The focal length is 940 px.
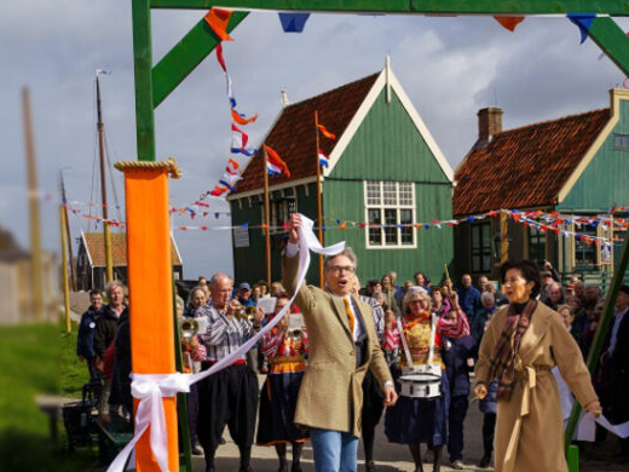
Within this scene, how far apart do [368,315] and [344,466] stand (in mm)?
981

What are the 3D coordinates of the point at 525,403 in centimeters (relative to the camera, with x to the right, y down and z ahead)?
(134, 107, 592)

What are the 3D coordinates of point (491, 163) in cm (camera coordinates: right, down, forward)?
(270, -110, 1416)

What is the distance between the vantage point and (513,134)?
14.1 meters

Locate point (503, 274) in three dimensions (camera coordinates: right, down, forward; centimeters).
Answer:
(126, 25, 618)

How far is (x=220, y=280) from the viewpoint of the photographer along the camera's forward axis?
8.36 meters

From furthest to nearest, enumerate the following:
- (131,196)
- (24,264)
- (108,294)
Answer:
1. (108,294)
2. (131,196)
3. (24,264)

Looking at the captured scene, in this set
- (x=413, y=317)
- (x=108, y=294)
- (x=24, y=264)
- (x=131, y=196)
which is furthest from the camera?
(x=108, y=294)

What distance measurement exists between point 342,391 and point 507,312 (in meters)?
1.27

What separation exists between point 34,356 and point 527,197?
30.5 feet

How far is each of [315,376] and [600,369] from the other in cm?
362

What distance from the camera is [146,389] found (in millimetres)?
5409

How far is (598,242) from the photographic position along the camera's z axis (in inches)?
480

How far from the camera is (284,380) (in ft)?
28.0

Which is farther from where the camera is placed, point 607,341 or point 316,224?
point 316,224

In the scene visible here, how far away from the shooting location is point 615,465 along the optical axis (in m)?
8.60

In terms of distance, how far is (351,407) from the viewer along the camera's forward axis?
5837 millimetres

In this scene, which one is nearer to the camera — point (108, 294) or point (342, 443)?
point (342, 443)

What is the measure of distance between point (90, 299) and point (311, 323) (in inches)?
296

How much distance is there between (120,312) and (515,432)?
5117mm

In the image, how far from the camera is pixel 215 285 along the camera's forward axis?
8392mm

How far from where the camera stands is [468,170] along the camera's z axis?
47.5ft

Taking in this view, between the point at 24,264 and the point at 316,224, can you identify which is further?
the point at 316,224
